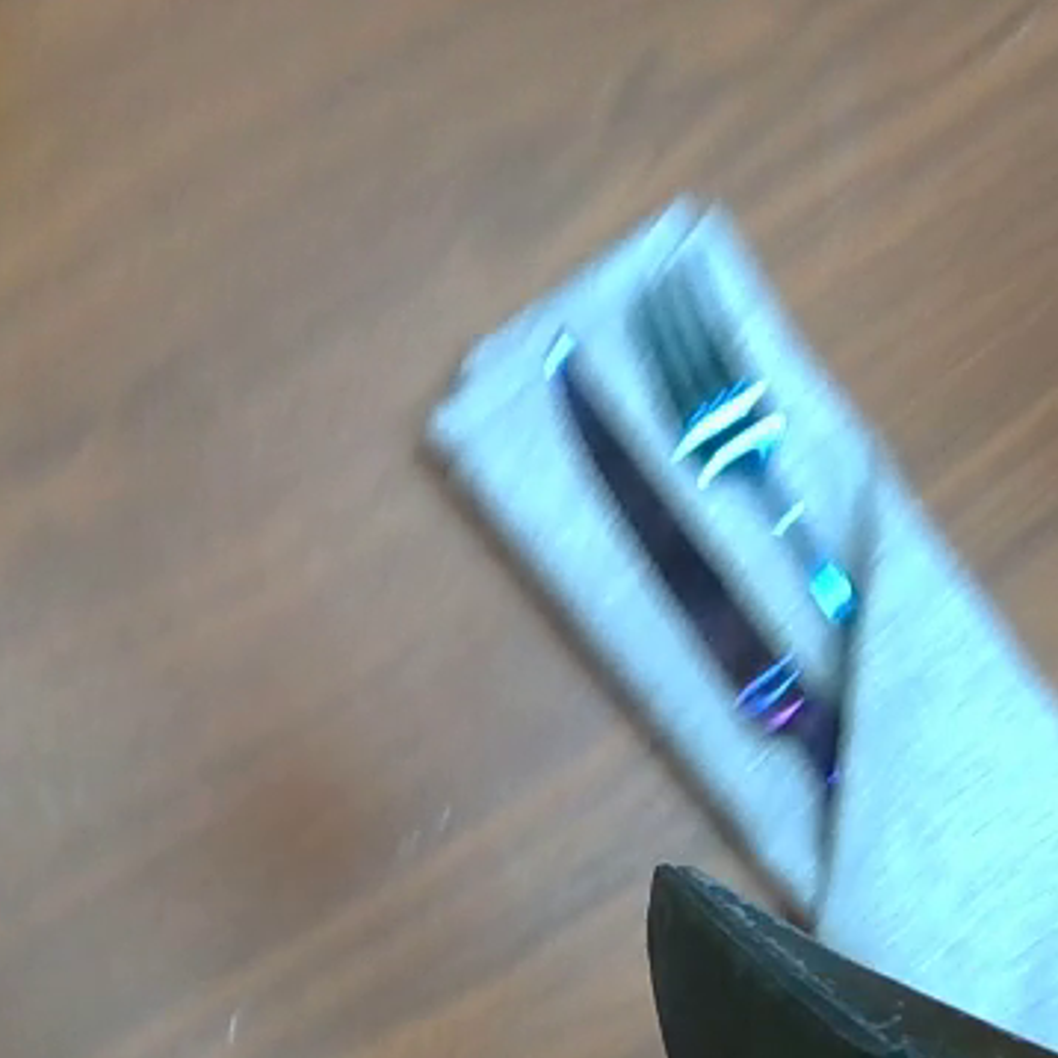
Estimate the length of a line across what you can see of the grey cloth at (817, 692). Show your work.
Physical span ≈ 8.6 cm
Edges: (701, 775), (971, 584)
Span in pixels = √((971 - 701)² + (775 - 584)²) = 331 px
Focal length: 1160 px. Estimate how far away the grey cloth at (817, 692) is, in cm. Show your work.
Depth = focal length · physical span / span in pixels = 1160 · 8.6 / 331 = 30.1 cm
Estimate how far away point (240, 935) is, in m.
0.305
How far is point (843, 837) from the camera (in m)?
0.294
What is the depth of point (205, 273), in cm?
30.0
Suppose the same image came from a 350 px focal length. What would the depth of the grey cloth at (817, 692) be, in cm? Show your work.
Depth = focal length · physical span / span in pixels = 350 · 8.6 / 331 = 9.1 cm
